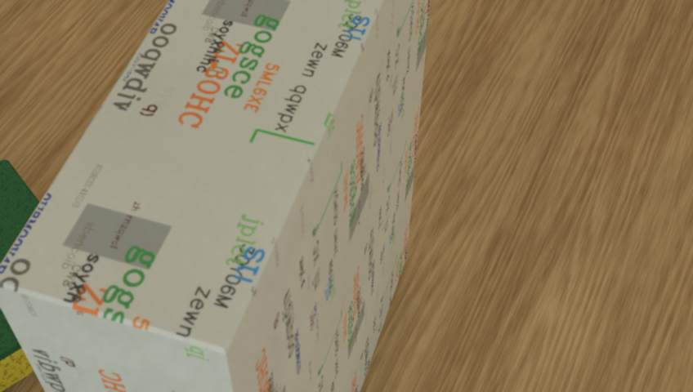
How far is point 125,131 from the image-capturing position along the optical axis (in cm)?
22.1

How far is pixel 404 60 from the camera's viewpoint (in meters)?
0.303

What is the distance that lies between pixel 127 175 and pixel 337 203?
62 mm

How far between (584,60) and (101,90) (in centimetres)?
24.9

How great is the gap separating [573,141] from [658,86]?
0.061 metres

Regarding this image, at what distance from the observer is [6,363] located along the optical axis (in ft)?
1.277

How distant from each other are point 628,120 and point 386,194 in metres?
0.203

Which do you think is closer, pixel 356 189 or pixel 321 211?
pixel 321 211

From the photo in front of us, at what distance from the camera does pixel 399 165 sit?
347 millimetres

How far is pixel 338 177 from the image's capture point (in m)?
0.250

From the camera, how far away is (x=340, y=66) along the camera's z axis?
233mm

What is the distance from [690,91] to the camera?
0.504 meters

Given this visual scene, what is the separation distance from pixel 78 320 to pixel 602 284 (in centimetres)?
28.9

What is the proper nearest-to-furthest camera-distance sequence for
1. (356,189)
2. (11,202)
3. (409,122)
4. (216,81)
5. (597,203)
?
(216,81) < (356,189) < (409,122) < (11,202) < (597,203)

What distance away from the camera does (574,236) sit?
1.475 feet

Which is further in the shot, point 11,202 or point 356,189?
point 11,202

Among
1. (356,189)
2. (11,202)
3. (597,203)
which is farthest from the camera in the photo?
(597,203)

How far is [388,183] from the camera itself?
0.334 metres

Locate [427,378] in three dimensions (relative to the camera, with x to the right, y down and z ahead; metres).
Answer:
(0.033, 0.075, 0.406)

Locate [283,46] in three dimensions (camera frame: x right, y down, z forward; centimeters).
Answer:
(-1.5, -3.6, 23.7)

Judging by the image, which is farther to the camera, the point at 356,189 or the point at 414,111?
the point at 414,111

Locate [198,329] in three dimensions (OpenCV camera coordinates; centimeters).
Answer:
(-2.8, 2.6, 19.0)

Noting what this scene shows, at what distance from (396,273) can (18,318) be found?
0.765ft
